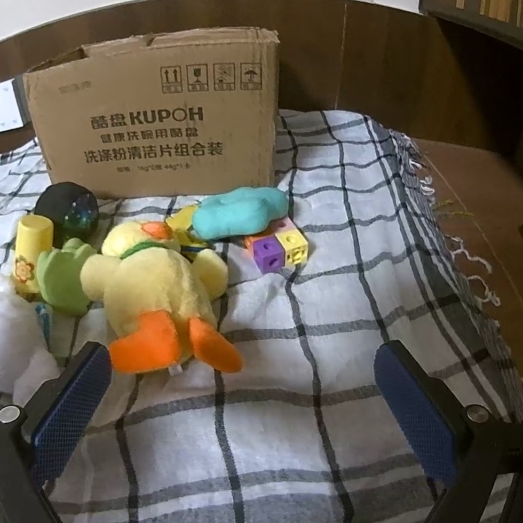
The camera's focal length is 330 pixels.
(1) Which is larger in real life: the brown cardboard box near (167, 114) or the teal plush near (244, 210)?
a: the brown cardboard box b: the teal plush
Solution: a
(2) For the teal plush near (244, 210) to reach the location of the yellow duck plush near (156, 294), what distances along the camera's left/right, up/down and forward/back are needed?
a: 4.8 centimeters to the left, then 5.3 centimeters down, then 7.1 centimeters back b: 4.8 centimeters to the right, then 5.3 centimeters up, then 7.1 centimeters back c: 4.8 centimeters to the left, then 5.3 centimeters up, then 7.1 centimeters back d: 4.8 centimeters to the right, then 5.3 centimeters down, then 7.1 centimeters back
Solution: a
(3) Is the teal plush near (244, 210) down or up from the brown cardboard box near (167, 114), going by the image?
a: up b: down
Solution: b
